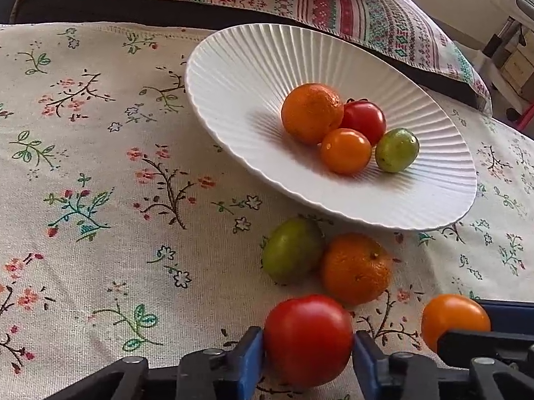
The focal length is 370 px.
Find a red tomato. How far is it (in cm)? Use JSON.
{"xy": [309, 334], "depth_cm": 14.1}
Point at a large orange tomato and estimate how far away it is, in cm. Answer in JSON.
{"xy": [446, 312], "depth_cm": 16.6}
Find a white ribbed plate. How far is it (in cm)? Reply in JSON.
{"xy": [243, 71], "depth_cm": 23.3}
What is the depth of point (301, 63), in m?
0.272
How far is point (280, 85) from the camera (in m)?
0.258
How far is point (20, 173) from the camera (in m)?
0.160
